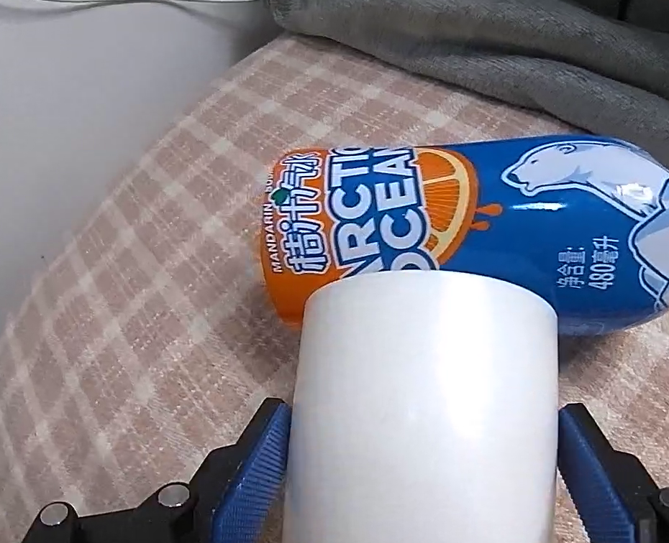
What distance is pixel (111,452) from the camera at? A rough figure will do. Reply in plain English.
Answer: About 178 mm from the camera.
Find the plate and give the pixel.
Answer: I can't answer that: there isn't a plate in the photo.
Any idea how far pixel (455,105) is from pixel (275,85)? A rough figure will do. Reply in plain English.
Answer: My estimate is 122 mm.
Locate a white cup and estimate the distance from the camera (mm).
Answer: (421,472), 77 mm
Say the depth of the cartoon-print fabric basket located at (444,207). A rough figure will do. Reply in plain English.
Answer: I don't see any cartoon-print fabric basket in this image.
